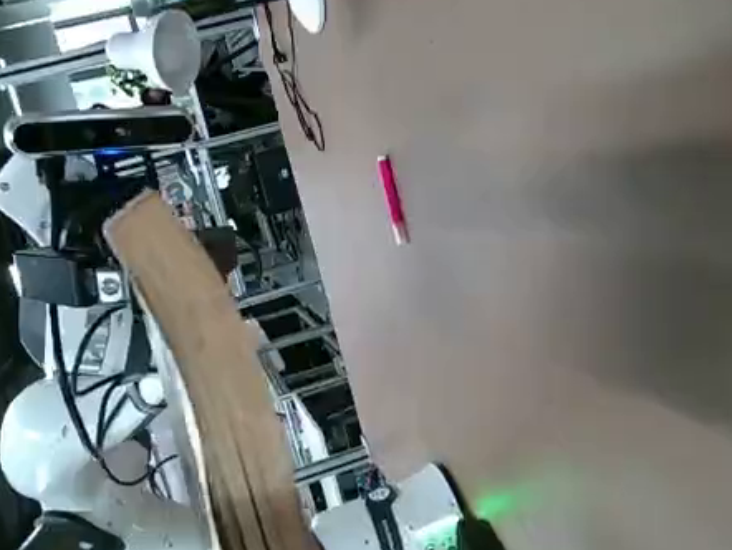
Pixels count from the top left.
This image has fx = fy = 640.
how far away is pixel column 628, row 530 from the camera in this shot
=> 0.584m.
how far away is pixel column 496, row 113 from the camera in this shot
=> 0.610m.
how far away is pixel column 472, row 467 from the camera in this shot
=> 0.942m.
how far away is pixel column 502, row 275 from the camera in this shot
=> 0.686m.
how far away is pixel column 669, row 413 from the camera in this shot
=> 0.488m.
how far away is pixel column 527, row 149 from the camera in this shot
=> 0.577m.
